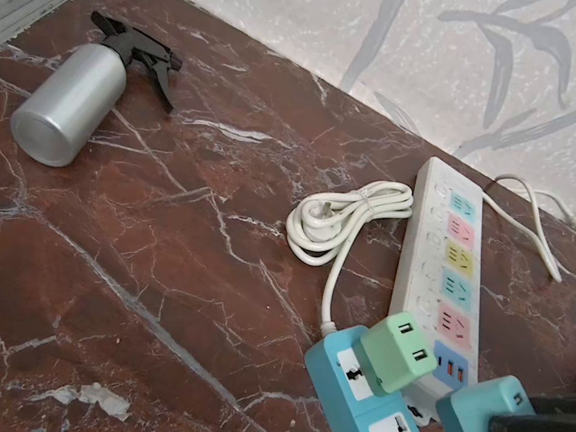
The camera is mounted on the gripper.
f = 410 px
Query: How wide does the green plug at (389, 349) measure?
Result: 1.8 inches
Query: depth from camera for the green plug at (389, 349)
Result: 10.7 inches
